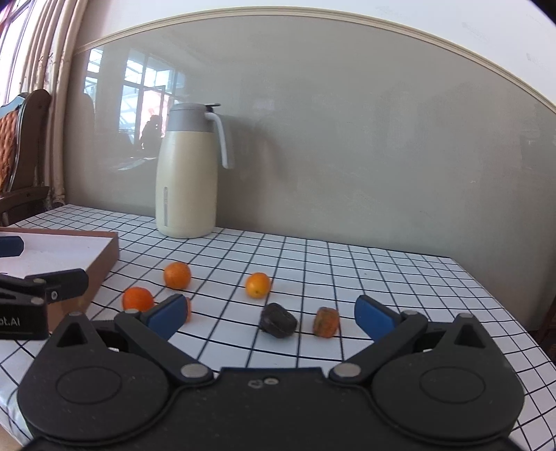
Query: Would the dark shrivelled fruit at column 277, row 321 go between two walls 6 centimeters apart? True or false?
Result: True.
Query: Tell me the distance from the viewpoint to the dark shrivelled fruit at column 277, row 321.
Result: It's roughly 26.0 centimeters from the lens.
